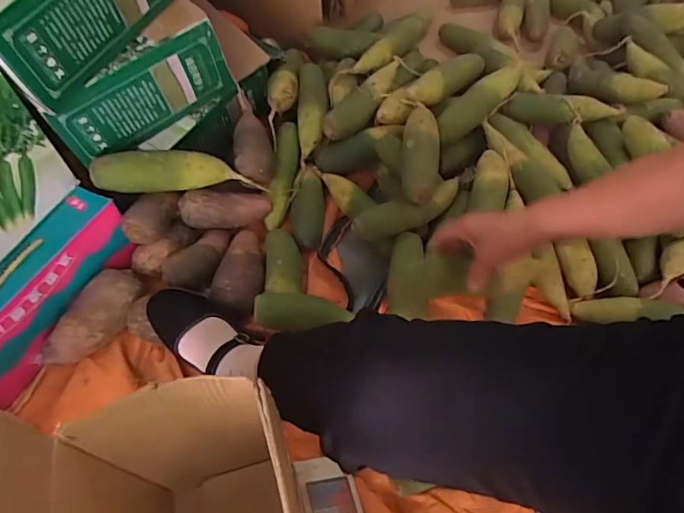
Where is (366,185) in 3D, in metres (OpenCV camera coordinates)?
(0.052, -0.139, 0.978)

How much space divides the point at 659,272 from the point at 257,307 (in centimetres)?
65.7

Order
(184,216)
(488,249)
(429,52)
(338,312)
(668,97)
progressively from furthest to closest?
(429,52) → (668,97) → (184,216) → (338,312) → (488,249)

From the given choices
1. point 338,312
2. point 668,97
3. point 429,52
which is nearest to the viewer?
point 338,312

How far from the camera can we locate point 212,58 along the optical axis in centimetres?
81.5

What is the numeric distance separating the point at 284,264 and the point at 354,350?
466 millimetres

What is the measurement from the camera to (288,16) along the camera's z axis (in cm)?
114.9

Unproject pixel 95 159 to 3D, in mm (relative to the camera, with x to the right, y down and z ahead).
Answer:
(-373, -147, 792)

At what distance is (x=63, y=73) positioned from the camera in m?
0.671

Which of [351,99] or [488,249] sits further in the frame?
[351,99]

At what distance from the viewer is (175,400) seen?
36.9 centimetres

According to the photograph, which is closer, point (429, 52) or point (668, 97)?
point (668, 97)

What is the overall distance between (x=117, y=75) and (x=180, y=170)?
0.489 feet

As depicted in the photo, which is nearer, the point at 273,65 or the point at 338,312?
the point at 338,312

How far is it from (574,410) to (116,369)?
2.121 ft

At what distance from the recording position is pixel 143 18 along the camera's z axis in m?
0.744

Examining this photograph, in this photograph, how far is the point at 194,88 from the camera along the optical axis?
0.838 metres

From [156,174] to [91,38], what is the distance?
0.192 m

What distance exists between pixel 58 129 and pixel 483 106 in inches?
26.65

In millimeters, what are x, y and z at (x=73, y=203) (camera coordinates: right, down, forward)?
(-392, -77, 764)

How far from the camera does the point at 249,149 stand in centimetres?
83.4

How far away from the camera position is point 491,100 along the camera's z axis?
0.889 meters

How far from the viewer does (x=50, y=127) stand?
0.723 metres
